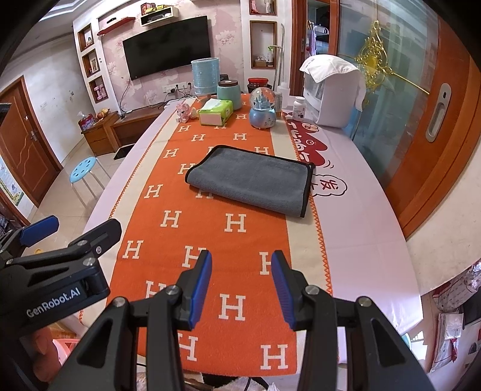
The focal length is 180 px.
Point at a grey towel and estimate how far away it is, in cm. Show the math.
Location: (274, 183)
Opposite edges: (192, 166), (309, 191)
Span in pixels = √((309 − 192)² + (191 − 166)²) = 120 px
Physical span ≈ 30.4 cm
Distance from the camera = focal length × physical span / span in pixels = 180 × 30.4 / 120 = 45.6 cm
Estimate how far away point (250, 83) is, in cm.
159.7
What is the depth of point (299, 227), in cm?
37.8
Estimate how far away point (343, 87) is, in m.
0.497
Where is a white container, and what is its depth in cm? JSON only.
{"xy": [299, 103], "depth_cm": 63.2}
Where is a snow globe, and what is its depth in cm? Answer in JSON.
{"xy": [263, 98], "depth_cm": 57.1}
